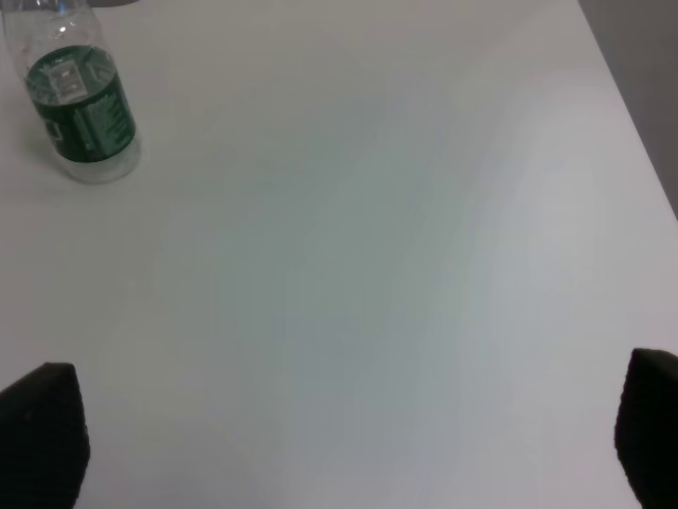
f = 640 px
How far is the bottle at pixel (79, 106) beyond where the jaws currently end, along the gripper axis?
29.2 centimeters
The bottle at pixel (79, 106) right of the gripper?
no
